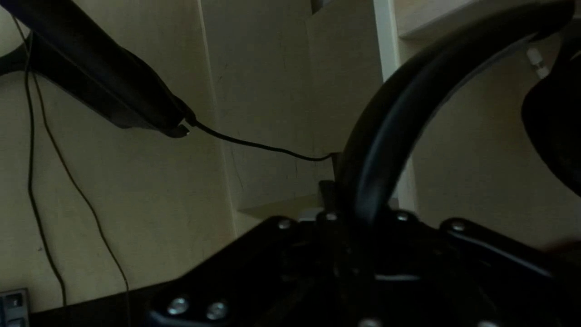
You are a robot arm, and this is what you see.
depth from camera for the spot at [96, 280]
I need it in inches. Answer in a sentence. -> The range from the camera to the spot at [96, 280] is 22.8in.
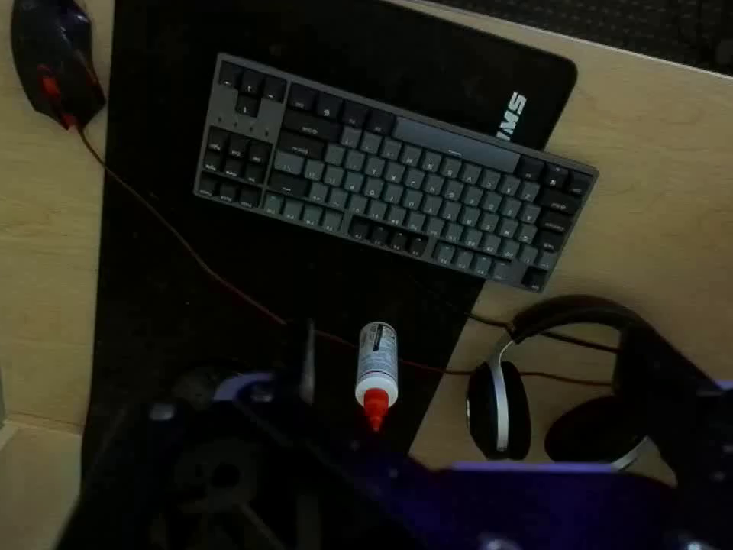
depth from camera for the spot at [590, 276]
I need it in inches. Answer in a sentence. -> The range from the camera to the spot at [590, 276] is 23.3in.
